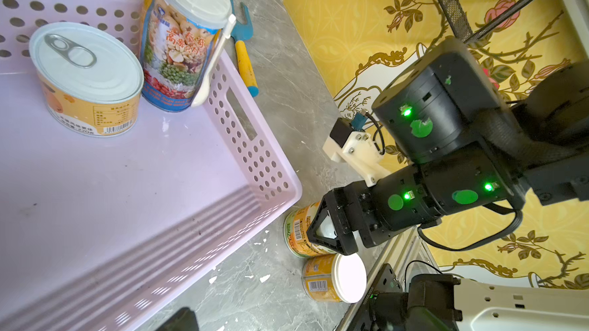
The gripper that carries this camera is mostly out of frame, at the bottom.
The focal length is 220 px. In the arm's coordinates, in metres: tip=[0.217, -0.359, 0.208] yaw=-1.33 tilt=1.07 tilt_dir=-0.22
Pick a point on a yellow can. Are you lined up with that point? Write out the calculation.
Yellow can: pixel (89, 70)
Going straight down, the gripper lands at: (181, 312)
Error right in the picture: about -0.128 m
Error up in the picture: about 0.185 m
Picture right, in the arm's axes = (cos(yaw), sin(yaw)) = (cos(-1.33), sin(-1.33)) = (0.238, -0.971)
Picture up, in the arm's axes = (-sin(yaw), cos(yaw)) = (0.971, 0.238)
Move = error right * picture right + error up * picture up = -0.128 * (0.238, -0.971) + 0.185 * (0.971, 0.238) = (0.149, 0.168) m
Goal = tip + move = (0.217, -0.359) + (0.149, 0.168) = (0.366, -0.191) m
Distance to move = sqrt(0.149^2 + 0.168^2) = 0.225 m
Lined up (within 0.02 m)? 0.225 >= 0.02, so no
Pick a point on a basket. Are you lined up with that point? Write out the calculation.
Basket: pixel (109, 220)
Going straight down, the gripper lands at: (181, 312)
Error right in the picture: about -0.083 m
Error up in the picture: about 0.079 m
Picture right, in the arm's axes = (cos(yaw), sin(yaw)) = (cos(-1.33), sin(-1.33)) = (0.238, -0.971)
Picture up, in the arm's axes = (-sin(yaw), cos(yaw)) = (0.971, 0.238)
Move = error right * picture right + error up * picture up = -0.083 * (0.238, -0.971) + 0.079 * (0.971, 0.238) = (0.057, 0.099) m
Goal = tip + move = (0.217, -0.359) + (0.057, 0.099) = (0.274, -0.260) m
Distance to move = sqrt(0.057^2 + 0.099^2) = 0.114 m
Lined up (within 0.02 m)? 0.114 >= 0.02, so no
